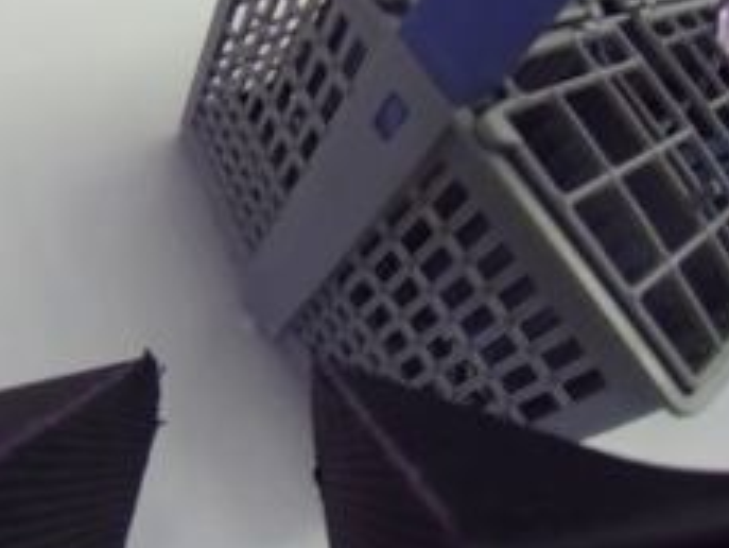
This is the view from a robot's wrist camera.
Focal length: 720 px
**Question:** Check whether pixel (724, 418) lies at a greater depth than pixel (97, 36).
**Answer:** Yes

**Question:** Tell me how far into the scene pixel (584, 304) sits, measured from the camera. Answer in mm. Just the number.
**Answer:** 125

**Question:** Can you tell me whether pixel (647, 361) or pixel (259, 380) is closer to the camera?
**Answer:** pixel (647, 361)

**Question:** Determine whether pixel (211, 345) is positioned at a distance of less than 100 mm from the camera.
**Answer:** No

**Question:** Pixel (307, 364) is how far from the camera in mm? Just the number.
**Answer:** 217

